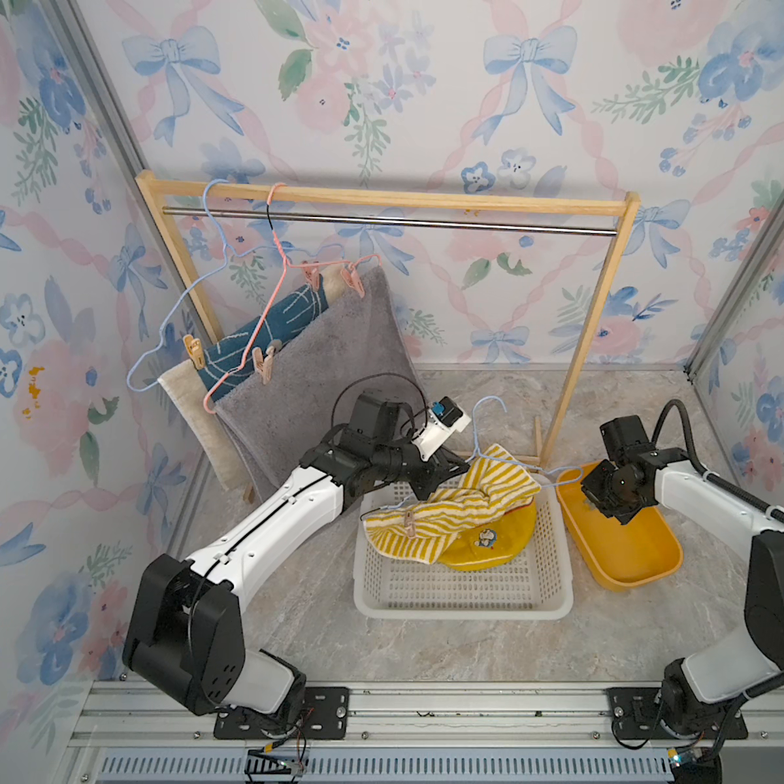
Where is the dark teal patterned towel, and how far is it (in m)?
(227, 358), 0.731 m
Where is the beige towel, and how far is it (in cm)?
(186, 387), 71.3 cm
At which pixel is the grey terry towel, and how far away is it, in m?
(357, 345), 0.850 m
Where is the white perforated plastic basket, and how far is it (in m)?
(537, 583), 0.875 m
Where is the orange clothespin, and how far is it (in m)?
(193, 345), 0.666 m
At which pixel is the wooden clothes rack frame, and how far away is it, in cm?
(151, 186), 60.3 cm
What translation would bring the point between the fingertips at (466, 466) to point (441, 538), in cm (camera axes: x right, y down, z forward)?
-3.8, 13.4, 7.1
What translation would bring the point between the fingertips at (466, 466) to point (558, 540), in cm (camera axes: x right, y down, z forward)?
16.2, 13.3, 4.9
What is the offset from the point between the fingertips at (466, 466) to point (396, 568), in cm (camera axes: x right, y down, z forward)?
-12.0, 19.7, 10.1
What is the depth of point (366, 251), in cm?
102.2
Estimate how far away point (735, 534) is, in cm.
52.9
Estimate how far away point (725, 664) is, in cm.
58.3
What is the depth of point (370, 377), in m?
0.655
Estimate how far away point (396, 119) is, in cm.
83.7
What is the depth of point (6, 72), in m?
0.630
